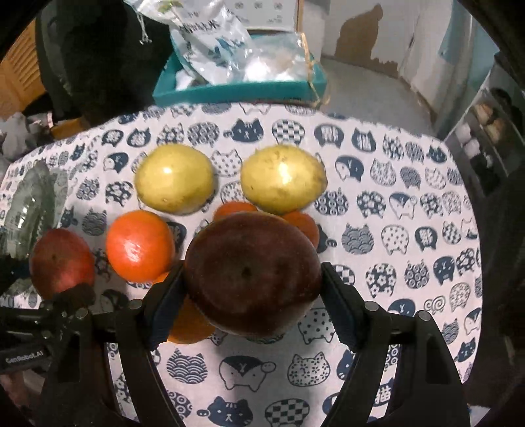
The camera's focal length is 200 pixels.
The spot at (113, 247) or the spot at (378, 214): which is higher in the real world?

the spot at (113, 247)

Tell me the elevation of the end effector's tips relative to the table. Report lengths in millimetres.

about 55 millimeters

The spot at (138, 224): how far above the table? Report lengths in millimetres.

about 44 millimeters

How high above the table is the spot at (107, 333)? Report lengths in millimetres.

about 119 millimeters

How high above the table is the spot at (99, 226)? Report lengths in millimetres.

about 0 millimeters

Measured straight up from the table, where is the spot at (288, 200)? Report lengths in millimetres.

about 35 millimeters

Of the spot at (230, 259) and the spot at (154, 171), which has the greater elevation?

the spot at (230, 259)

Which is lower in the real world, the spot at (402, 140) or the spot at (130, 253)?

the spot at (402, 140)

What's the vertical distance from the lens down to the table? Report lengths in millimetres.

about 188 millimeters

